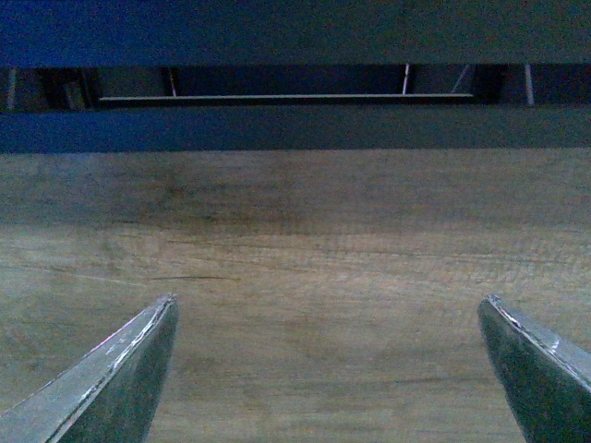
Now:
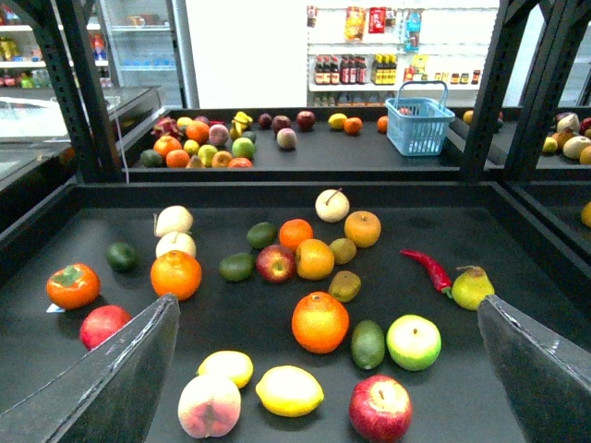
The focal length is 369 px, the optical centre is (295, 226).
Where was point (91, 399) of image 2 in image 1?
on the gripper
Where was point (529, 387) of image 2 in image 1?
on the gripper
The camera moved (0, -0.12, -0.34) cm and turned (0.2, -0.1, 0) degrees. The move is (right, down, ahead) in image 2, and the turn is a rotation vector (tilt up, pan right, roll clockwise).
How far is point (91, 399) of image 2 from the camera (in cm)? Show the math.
Same point in image 1: it moves with the camera, so can't triangulate
Depth ≈ 6.4 cm
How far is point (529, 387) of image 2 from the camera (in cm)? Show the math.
Same point in image 1: it moves with the camera, so can't triangulate
Depth ≈ 8.1 cm
